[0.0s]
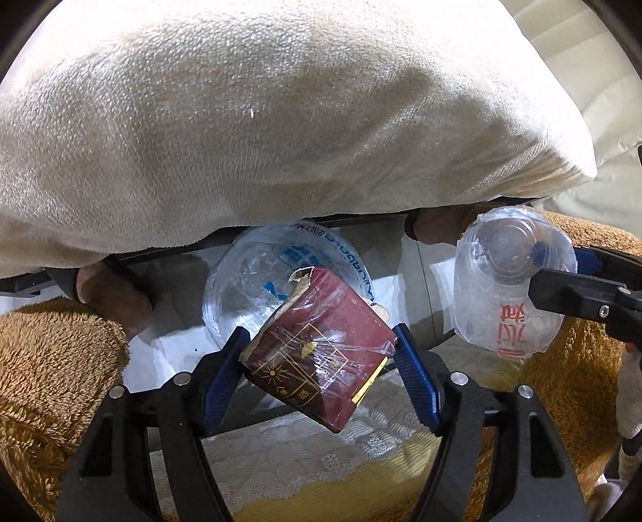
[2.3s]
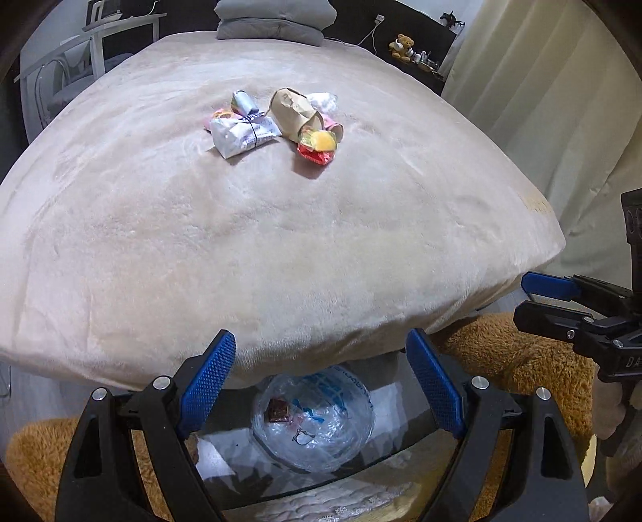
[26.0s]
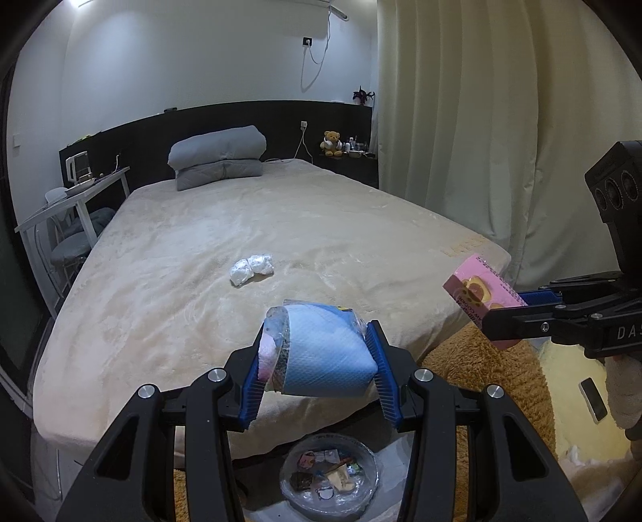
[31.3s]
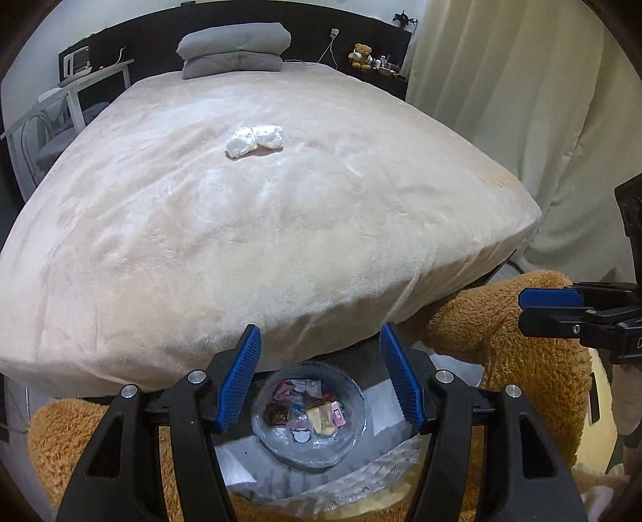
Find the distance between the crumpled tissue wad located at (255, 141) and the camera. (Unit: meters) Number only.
0.394

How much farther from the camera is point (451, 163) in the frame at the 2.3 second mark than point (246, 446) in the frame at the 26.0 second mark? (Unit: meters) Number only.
0.060

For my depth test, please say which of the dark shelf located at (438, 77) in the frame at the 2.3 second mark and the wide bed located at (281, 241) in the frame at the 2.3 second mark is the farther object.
dark shelf

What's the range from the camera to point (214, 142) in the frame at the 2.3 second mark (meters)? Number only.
0.237

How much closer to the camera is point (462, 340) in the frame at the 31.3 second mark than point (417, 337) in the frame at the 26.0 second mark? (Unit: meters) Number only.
0.091

